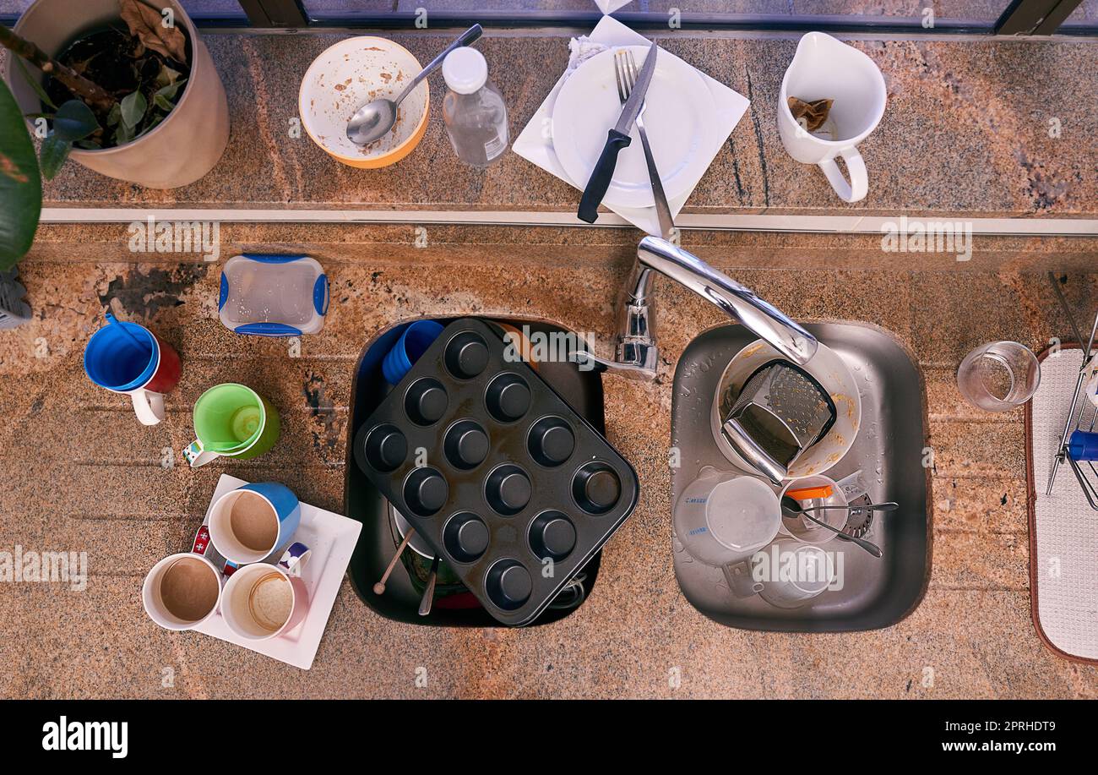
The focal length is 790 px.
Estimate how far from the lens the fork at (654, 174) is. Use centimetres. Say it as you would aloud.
ninety centimetres
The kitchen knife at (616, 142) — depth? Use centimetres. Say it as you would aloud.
eighty-seven centimetres
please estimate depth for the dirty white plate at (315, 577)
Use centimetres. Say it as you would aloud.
one hundred two centimetres
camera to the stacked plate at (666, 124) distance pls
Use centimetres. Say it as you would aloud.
ninety-four centimetres
